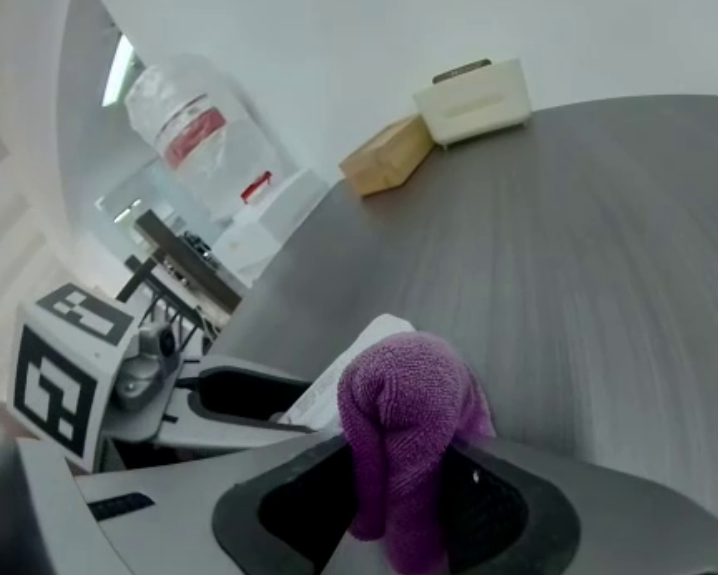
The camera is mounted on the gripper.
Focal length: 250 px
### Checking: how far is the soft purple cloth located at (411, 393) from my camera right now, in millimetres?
81 mm.

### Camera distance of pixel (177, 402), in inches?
4.9 in.

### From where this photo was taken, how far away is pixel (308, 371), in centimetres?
23.8 cm.

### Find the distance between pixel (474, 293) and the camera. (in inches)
7.4 in.

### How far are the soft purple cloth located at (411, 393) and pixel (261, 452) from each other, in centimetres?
5.6 cm.

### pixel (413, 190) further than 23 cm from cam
Yes.

